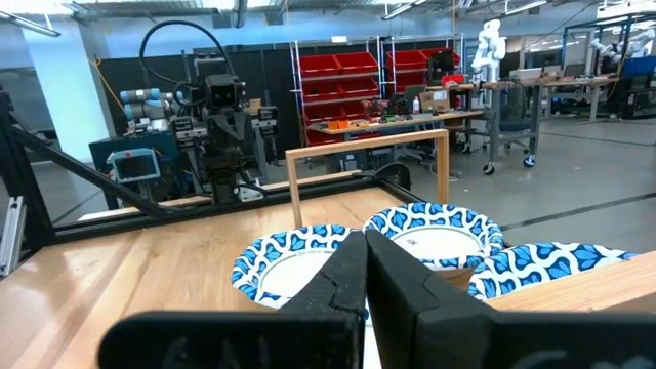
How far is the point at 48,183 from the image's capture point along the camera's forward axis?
4355 millimetres

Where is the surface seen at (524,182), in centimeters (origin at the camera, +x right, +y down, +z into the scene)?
(190.4, -3.4, 322.4)

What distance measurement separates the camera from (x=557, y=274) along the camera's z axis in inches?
12.87

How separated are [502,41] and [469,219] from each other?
3472 mm

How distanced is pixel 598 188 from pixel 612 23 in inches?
159.46

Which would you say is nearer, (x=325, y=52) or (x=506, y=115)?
(x=506, y=115)

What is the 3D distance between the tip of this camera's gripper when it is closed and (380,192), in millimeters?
681

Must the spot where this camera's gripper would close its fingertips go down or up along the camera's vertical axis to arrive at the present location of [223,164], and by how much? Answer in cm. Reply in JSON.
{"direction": "up", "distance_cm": 6.5}

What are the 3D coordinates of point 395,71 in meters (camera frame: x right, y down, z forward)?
(0.930, -1.649, 4.727)

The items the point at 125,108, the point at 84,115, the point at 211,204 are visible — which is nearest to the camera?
the point at 211,204

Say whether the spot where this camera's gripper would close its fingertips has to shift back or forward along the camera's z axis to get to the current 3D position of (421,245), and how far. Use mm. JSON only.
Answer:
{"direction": "forward", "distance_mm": 371}

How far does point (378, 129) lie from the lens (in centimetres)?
313.0

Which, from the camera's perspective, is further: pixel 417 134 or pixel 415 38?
pixel 415 38

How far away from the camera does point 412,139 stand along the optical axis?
0.505 meters

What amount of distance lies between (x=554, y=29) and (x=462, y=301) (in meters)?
6.847

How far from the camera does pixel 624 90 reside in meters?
5.415

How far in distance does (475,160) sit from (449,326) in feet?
14.925

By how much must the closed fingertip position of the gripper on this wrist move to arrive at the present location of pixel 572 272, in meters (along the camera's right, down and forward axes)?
(0.228, 0.066, 0.214)

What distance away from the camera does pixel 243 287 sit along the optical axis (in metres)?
0.334

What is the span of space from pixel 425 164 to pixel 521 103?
1.270 metres

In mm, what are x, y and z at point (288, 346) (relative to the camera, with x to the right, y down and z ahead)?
(-4, 17, 35)

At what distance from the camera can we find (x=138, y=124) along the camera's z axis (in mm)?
2538

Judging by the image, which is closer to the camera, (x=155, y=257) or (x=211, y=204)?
(x=155, y=257)

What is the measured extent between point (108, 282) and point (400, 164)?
63.9 cm

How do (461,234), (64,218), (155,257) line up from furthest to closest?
1. (64,218)
2. (155,257)
3. (461,234)

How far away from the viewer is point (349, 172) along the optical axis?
0.944m

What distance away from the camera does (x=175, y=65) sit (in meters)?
4.184
